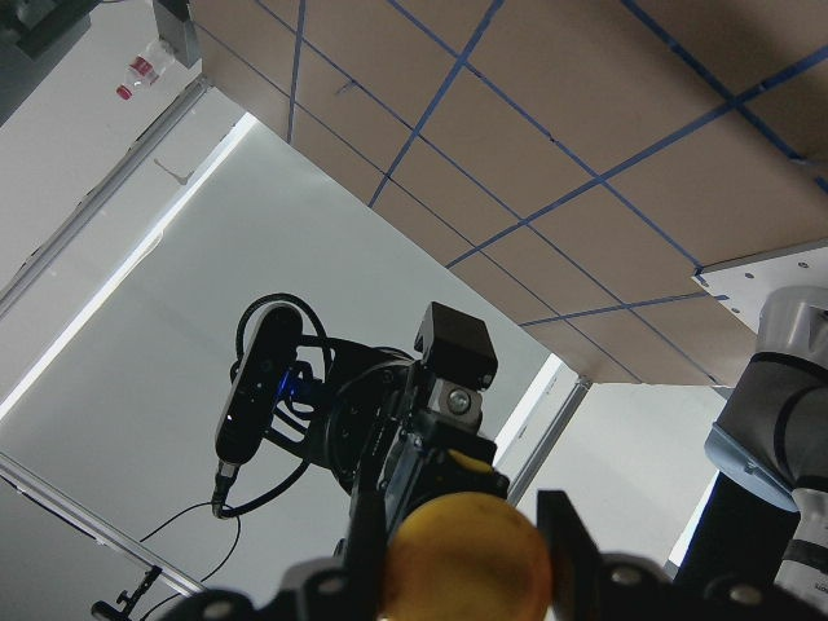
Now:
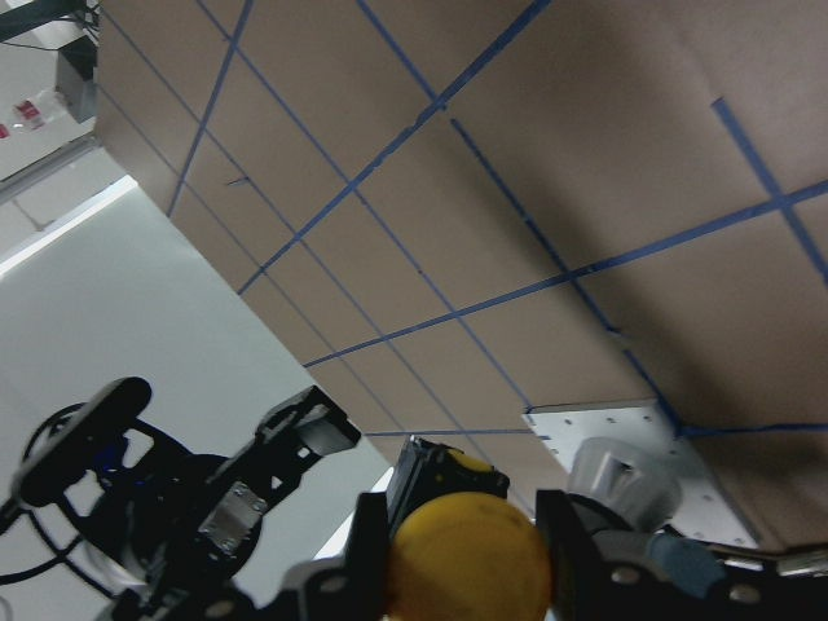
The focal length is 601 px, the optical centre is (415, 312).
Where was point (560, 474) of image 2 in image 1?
[746, 334]
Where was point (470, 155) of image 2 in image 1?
out of view
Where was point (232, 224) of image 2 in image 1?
[349, 135]
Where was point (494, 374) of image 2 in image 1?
[653, 237]
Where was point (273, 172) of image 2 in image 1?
[378, 67]
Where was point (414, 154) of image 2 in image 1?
[526, 1]
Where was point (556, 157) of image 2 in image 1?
out of view
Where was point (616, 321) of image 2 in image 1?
[802, 145]
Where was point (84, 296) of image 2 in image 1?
[235, 238]
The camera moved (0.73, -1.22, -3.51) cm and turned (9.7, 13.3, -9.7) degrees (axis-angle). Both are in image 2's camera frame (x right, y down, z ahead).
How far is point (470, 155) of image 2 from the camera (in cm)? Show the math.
Match in image 1: out of view, so can't triangulate
Depth ≈ 64.4 cm
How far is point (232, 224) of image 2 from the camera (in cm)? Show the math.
Match in image 1: (349, 135)
Lens distortion: small
With the camera's turn undone = (349, 135) rotated by (-9.7, -13.3, 9.7) degrees = (230, 215)
Shift in y = 215 − 224 = -9 px, too small to triangulate
Depth ≈ 116.2 cm
